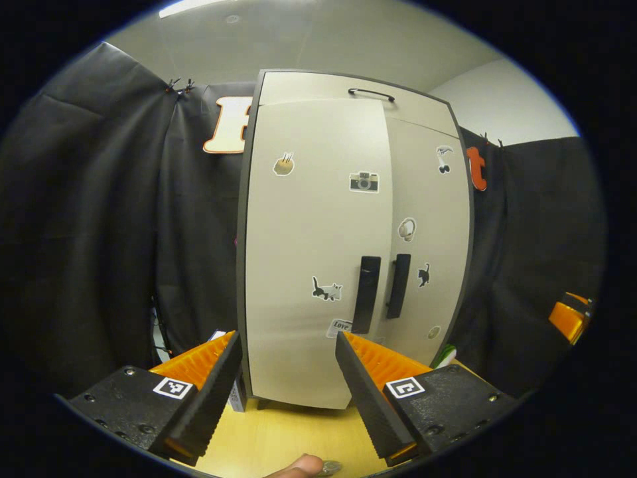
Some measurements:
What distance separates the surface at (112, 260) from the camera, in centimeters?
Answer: 39.8
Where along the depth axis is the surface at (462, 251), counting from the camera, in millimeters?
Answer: 436
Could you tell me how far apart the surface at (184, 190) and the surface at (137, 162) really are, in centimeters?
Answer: 23.7
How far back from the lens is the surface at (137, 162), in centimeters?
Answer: 48.0
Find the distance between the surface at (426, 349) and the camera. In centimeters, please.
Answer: 44.5
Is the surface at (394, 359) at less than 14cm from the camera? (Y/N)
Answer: Y
